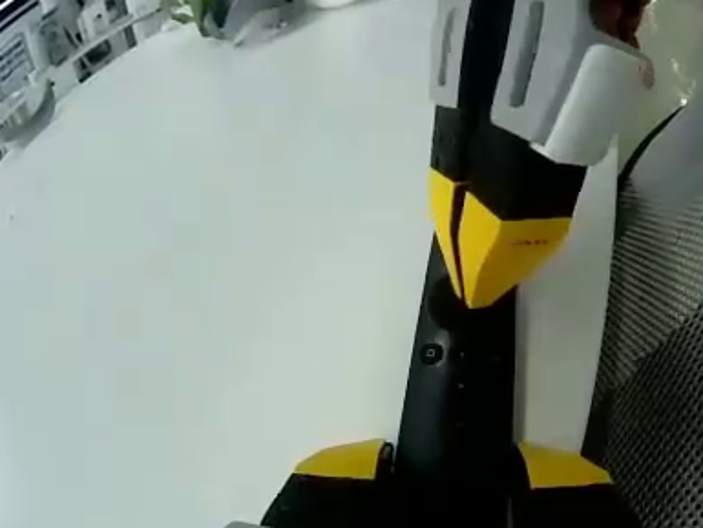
| range to the white table at [179, 295] | 0.188m |
| range delta point [221, 371] minus point [515, 245] | 0.058m |
| depth excess of point [159, 203] over point [382, 388] | 0.099m |
| point [240, 137] or point [552, 214] in front | Point [552, 214] |
| distance from camera to point [545, 95] | 0.067m |
| true distance the white table at [179, 295] to point [552, 214] | 0.176m |
